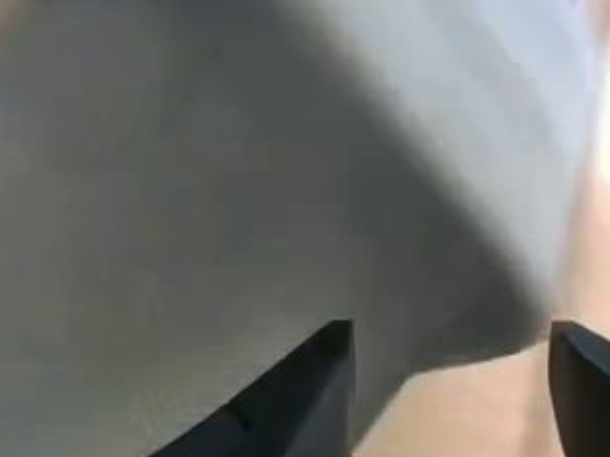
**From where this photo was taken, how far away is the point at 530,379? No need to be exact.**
20 cm.

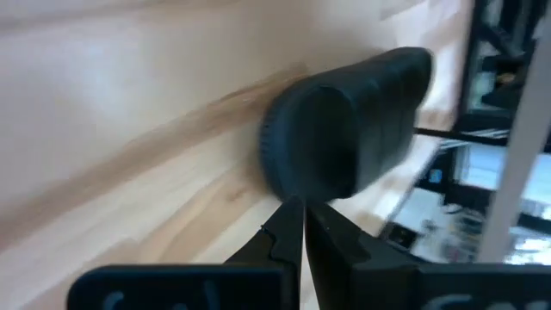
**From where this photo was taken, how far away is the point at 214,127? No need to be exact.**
17 cm.

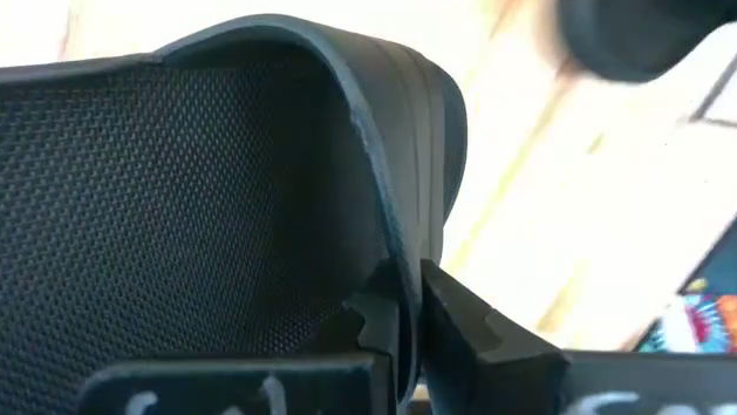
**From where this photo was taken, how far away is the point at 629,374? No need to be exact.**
3 cm.

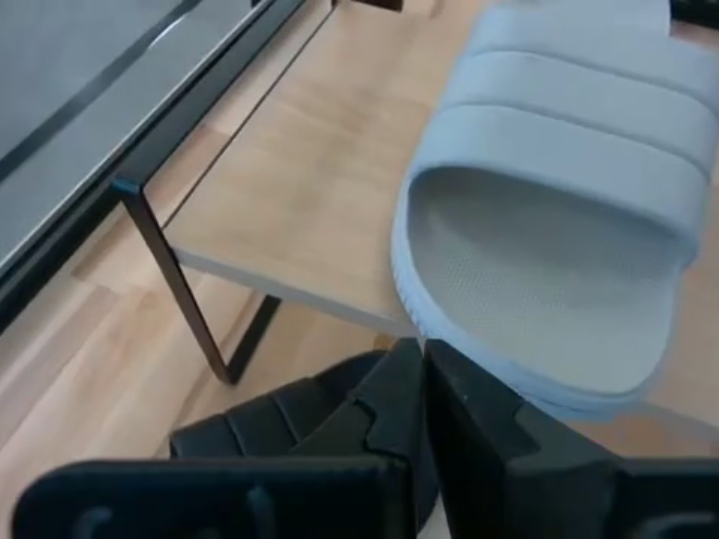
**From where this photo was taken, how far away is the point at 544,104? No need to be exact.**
15 cm.

